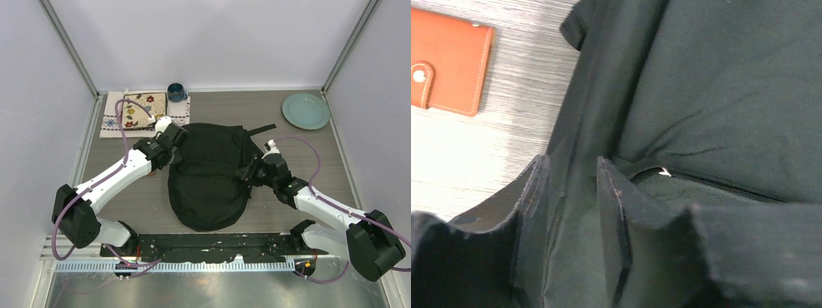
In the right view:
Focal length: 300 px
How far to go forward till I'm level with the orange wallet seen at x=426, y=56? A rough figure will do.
around 13 centimeters
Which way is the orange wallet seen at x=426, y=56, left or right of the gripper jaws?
left
